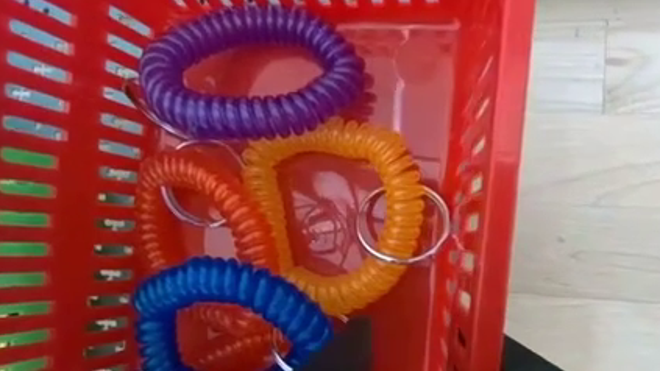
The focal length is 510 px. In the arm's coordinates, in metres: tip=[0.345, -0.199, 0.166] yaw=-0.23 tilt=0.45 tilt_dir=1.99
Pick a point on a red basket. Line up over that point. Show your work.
Red basket: pixel (41, 136)
Where the gripper would land: (436, 310)
Gap right in the image ≈ -0.096 m
Gap up in the image ≈ 0.047 m
Image right, in the arm's axes = (cos(yaw), sin(yaw)) = (cos(-0.23), sin(-0.23)) = (0.974, -0.228)
Image up, in the arm's axes = (-sin(yaw), cos(yaw)) = (0.228, 0.974)
Move = gap right × image right + gap up × image up = -0.096 × (0.974, -0.228) + 0.047 × (0.228, 0.974) = (-0.083, 0.068) m
Goal = tip + move = (0.345, -0.199) + (-0.083, 0.068) = (0.262, -0.131) m
Length of the move = √((-0.083)² + 0.068²) = 0.107 m
Lined up to begin with (within 0.02 m)? 0.107 ≥ 0.02, so no
